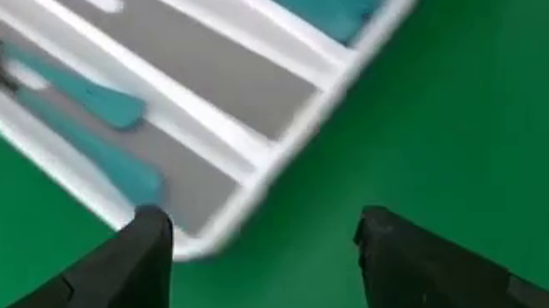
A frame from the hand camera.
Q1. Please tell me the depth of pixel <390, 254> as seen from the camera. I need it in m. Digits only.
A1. 0.092

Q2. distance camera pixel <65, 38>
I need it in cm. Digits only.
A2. 26.7

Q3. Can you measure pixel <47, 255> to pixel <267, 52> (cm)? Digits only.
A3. 14.0

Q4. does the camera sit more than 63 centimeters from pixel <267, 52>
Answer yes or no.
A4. No.

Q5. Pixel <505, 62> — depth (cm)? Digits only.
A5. 25.1

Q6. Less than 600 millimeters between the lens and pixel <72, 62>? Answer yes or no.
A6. Yes.

